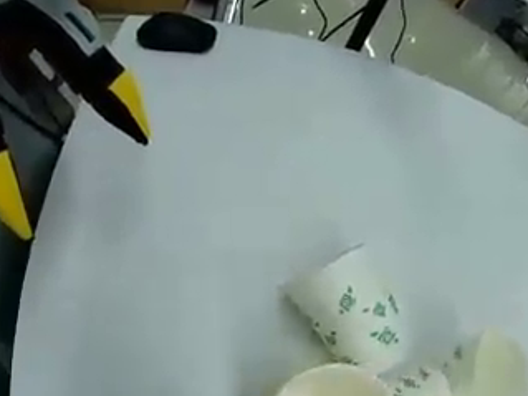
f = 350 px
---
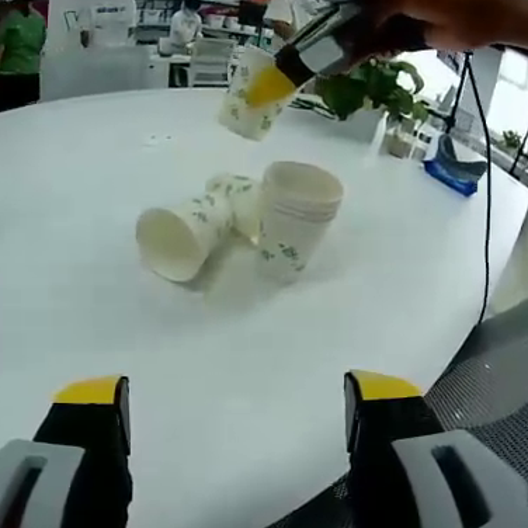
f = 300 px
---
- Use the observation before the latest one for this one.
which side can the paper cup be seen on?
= right
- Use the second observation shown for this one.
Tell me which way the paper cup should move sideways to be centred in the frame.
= right
